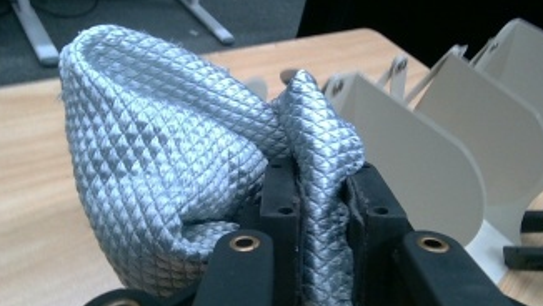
How far off is the crumpled grey quilted cloth located at <180, 173> from whoever took this picture? (Unit: mm)
Answer: 92 mm
Between pixel <205, 168> and the crumpled grey quilted cloth located at <180, 173>, how far is it? (Unit: mm)
Answer: 7 mm
Tell me the distance from the camera to pixel <225, 39>. (Unit: mm)
Answer: 1686 mm
Tell me the distance from the camera to pixel <400, 20>. (Unit: mm)
Answer: 1214 mm
Distance from camera: which is greater, pixel <398, 115> or pixel <205, 168>?
Answer: pixel <398, 115>
Please estimate how far pixel <14, 112> lies from pixel <400, 20>. (Unit: mm)
Answer: 1182 mm
Please tell me the depth of pixel <462, 188> as seen from the camera. (Unit: mm)
Answer: 181 mm
distance from camera to pixel <129, 135>? (Unit: mm)
Answer: 90 mm
